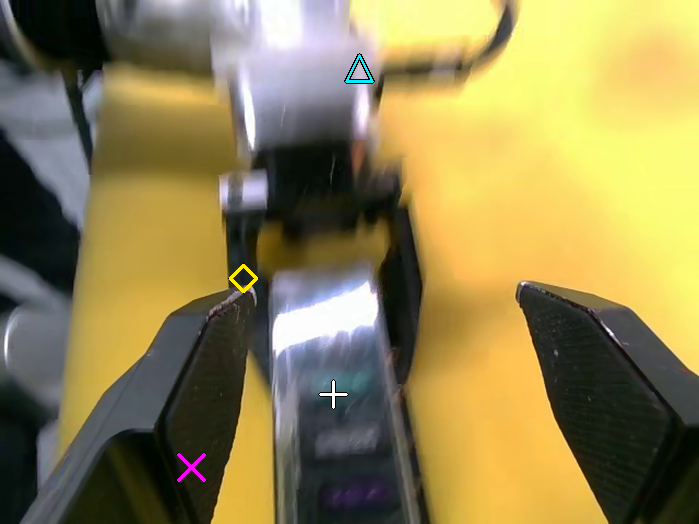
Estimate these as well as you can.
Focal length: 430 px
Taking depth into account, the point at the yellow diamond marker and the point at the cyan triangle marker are 9.4 cm apart.
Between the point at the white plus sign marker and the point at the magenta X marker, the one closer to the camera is the point at the magenta X marker.
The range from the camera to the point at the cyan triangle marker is 12.3 cm.
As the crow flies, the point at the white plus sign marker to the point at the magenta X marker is 6.8 cm.
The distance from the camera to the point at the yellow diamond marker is 17.5 cm.
